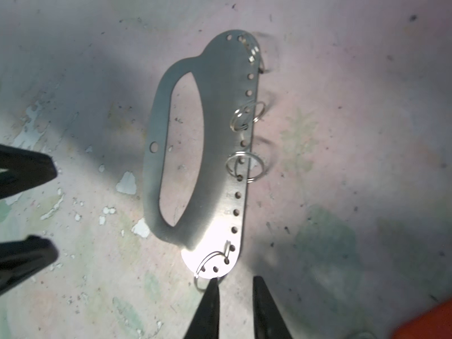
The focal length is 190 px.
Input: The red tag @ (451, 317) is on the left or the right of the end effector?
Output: Right!
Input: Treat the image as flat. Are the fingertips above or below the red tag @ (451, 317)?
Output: Above
